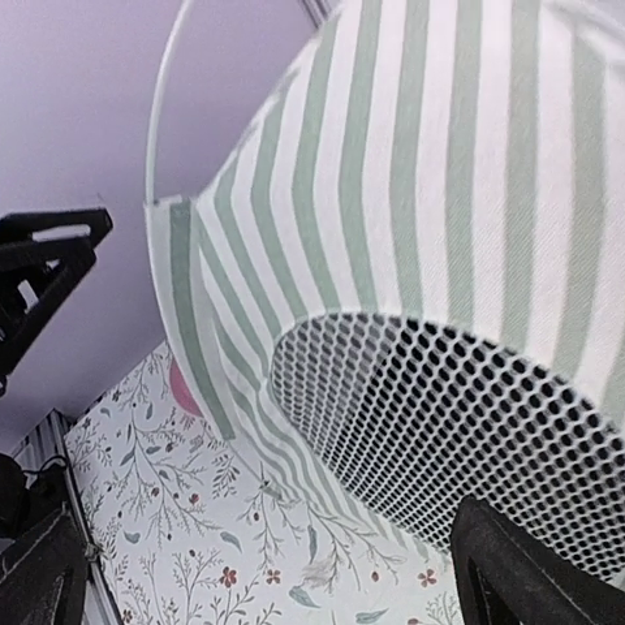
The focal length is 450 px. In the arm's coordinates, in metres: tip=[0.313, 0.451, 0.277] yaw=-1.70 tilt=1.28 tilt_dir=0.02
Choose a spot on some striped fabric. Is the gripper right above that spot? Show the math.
Striped fabric: at (457, 163)
Spot straight below the gripper: (440, 610)
Offset right in the image ≈ 0.074 m
Offset up in the image ≈ 0.076 m
Image right, in the arm's axes = (cos(yaw), sin(yaw)) = (cos(-1.70), sin(-1.70)) = (-0.129, -0.992)
Image up, in the arm's axes = (-sin(yaw), cos(yaw)) = (0.992, -0.129)
Move = offset right × image right + offset up × image up = 0.074 × (-0.129, -0.992) + 0.076 × (0.992, -0.129) = (0.066, -0.083) m
Goal = tip + move = (0.313, 0.451) + (0.066, -0.083) = (0.379, 0.368) m
Length of the move = √(0.066² + (-0.083)²) = 0.106 m
Lined up (within 0.02 m)? 0.106 ≥ 0.02, so no
